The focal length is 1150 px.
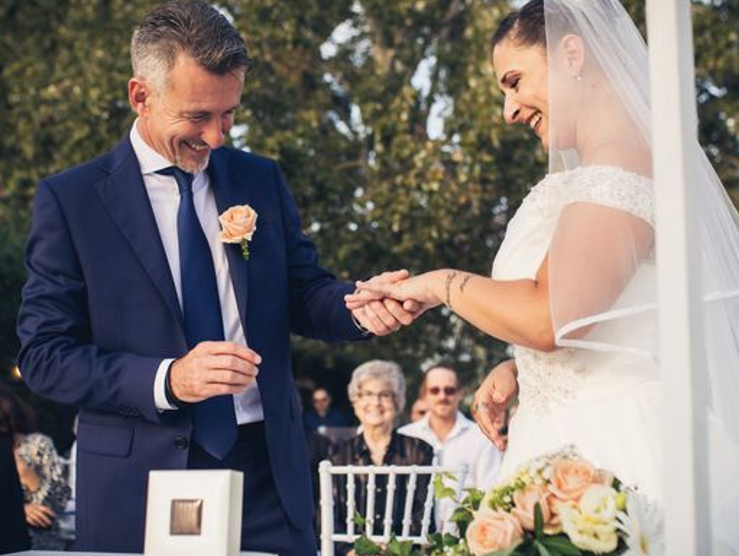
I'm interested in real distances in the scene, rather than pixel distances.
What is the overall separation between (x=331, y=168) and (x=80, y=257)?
9.03 meters

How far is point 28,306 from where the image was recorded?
3.08 m

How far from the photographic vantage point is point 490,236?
12.7 metres

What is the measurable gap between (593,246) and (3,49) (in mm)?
13058

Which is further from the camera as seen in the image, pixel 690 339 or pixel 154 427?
pixel 154 427

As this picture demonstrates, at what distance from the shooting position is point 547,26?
3086 millimetres

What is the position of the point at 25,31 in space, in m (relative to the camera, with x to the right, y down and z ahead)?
(-4.31, -3.09, 14.38)

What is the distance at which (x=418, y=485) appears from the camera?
6064 millimetres

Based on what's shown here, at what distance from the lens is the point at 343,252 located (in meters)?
11.5

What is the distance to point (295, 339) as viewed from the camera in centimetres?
1368

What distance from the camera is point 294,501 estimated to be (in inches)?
123

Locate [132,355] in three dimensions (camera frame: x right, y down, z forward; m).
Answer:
(-0.60, 0.20, 2.93)

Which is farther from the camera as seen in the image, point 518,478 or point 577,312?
point 577,312

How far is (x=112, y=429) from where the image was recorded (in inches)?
119

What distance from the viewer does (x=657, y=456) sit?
274 cm

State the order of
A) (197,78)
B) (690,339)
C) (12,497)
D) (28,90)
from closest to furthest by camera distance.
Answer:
(690,339) < (197,78) < (12,497) < (28,90)

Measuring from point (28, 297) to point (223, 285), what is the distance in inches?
20.8

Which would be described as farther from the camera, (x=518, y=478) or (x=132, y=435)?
(x=132, y=435)

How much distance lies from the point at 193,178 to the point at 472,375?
10.5 m

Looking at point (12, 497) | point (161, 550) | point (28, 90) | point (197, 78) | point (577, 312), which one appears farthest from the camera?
point (28, 90)

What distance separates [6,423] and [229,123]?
4714mm

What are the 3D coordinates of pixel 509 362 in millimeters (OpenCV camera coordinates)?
(419, 252, 3424)

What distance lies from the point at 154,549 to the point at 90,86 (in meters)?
10.7
